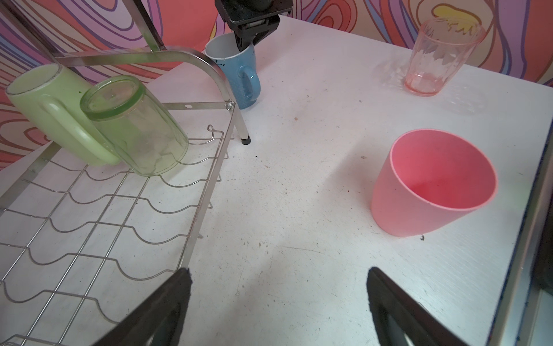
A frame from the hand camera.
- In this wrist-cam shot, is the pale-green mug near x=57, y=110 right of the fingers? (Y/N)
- N.
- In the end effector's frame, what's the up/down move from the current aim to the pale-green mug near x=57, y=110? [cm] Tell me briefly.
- 4.7 cm up in the wrist view.
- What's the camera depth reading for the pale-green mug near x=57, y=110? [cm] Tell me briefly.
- Roughly 21.1 cm from the viewpoint.
